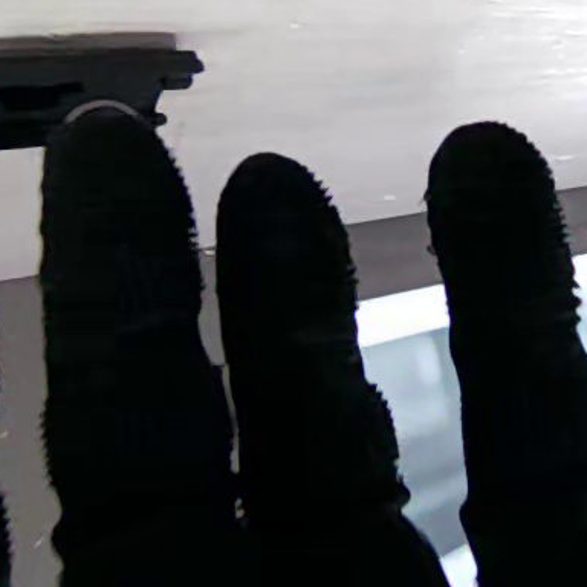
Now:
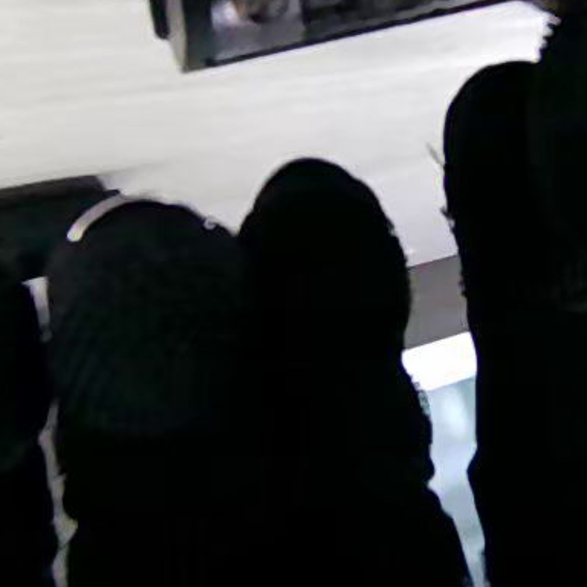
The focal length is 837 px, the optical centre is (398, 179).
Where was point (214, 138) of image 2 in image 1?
[293, 9]
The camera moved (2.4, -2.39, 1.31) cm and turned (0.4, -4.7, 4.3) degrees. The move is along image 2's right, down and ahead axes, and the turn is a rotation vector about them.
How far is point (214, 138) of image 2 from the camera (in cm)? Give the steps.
Same point in image 1: (293, 9)
Lens distortion: small
Without the rotation = (293, 9) rotated by (-0.4, 4.7, -4.3) degrees = (350, 22)
Shift in x = 350 - 214 = 136 px
Pixels from centre = 350 - 398 = -48 px
Depth = (focal length * move right - pixels from centre * move ahead) / shift = (837 * 2.4 - (-48) * 1.31) / 136 = (2008.8 - (-62.88)) / 136 = 2071.68 / 136 = 15.2 cm
